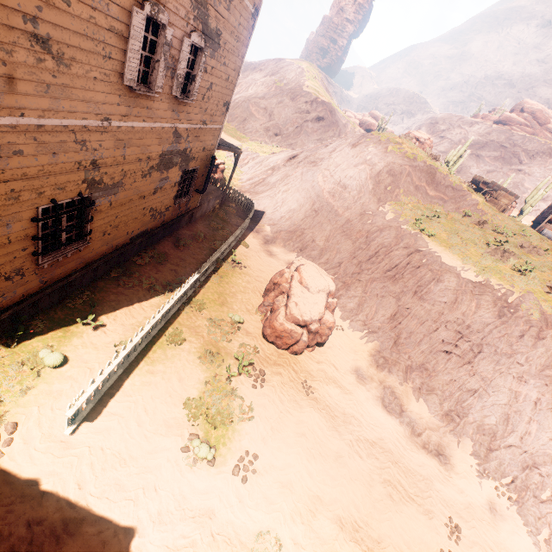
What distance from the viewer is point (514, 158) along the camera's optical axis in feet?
148

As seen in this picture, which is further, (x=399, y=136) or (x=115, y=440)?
(x=399, y=136)

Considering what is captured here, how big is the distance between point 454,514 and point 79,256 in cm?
1294

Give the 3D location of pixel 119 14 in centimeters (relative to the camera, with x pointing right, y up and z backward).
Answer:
(-295, 494, -521)

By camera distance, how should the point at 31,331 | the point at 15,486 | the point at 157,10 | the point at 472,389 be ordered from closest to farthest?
1. the point at 15,486
2. the point at 157,10
3. the point at 31,331
4. the point at 472,389

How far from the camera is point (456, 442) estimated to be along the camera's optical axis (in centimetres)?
1002

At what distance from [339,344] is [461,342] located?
16.4ft

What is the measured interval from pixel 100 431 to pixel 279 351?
5.74m

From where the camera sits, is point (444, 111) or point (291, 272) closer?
point (291, 272)

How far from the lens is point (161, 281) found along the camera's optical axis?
1030 cm

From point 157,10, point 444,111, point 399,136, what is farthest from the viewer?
point 444,111

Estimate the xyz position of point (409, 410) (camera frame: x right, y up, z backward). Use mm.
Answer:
(5130, -5163, -10625)

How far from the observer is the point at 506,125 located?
51.3 meters

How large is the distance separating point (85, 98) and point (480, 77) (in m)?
107

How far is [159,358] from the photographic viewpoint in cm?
782

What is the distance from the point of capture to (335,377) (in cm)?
1030

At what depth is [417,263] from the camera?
13344mm

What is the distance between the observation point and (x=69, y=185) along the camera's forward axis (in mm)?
6074

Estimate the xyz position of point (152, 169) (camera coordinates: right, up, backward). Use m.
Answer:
(-3.93, 3.38, -8.77)

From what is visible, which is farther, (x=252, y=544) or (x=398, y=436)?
(x=398, y=436)

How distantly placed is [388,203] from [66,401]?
17.9 m

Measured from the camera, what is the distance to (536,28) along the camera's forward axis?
79688 millimetres

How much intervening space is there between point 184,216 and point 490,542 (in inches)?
613
